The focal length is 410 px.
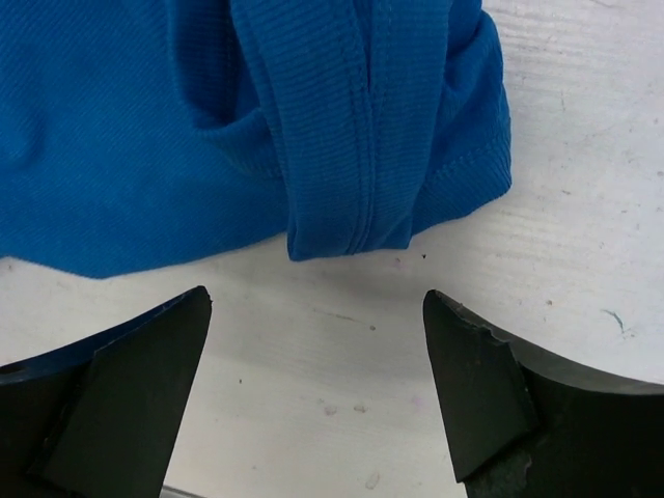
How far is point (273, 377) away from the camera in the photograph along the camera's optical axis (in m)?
0.20

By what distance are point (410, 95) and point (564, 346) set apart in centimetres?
12.7

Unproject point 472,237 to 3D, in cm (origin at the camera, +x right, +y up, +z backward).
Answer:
(5.4, 0.7, -15.7)

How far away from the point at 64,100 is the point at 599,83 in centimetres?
19.0

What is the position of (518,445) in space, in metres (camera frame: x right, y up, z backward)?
(0.035, -0.036, -0.077)

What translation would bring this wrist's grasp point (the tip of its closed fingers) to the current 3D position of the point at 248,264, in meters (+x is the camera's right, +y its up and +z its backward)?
(-0.031, 0.013, -0.030)

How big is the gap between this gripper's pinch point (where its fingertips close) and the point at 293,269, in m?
0.03

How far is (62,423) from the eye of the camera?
70 millimetres

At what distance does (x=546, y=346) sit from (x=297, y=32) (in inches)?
6.05

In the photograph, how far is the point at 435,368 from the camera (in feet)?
0.45

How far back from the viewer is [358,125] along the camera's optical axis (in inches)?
4.17

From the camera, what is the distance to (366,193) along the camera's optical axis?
12.0 cm

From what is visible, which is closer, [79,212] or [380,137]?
[380,137]

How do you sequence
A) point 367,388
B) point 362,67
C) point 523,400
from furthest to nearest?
point 367,388 > point 362,67 > point 523,400

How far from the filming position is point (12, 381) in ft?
0.21

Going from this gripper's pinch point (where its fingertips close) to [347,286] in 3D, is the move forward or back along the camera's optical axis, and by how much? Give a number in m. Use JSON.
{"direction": "forward", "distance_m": 0.026}

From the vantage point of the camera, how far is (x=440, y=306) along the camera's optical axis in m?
0.13

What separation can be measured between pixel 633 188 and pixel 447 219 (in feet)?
0.21

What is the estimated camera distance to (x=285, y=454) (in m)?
0.22

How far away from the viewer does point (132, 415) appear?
95 mm

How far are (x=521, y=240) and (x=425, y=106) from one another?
0.07 m

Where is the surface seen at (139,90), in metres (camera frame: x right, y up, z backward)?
(-0.071, 0.061, -0.149)

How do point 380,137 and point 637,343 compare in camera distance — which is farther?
point 637,343

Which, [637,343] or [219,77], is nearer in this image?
[219,77]

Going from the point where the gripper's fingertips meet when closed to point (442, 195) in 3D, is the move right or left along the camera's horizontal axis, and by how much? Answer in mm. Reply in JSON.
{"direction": "right", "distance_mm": 43}

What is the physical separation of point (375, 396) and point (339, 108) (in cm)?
14.3

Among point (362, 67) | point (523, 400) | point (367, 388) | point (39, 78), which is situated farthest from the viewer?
point (367, 388)
